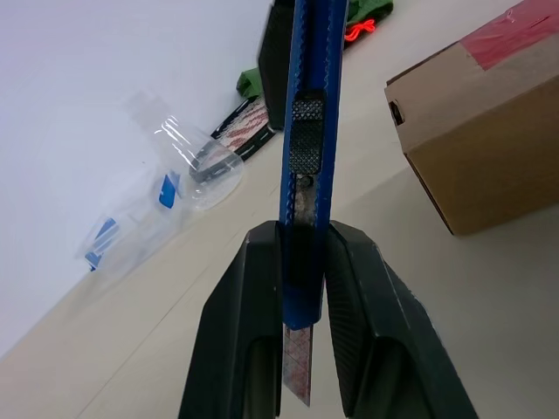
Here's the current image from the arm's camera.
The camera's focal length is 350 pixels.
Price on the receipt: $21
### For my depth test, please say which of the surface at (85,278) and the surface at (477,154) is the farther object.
The surface at (85,278).

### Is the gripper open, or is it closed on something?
The gripper is closed on something.

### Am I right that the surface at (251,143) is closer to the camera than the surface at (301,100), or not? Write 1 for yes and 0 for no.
0

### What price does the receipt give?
$21

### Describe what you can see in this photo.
A dark gripper holds a blue utility knife with a metal blade over a pale surface. A cardboard box with a strip of pinkish-red tape sits on the right. Clear plastic items with blue markings lie on the left, and there is something green with a bit of red near the top.

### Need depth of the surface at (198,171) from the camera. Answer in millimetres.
541 millimeters.

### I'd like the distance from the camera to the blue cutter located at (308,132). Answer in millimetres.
83 millimeters.

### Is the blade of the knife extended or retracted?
The blade is extended.

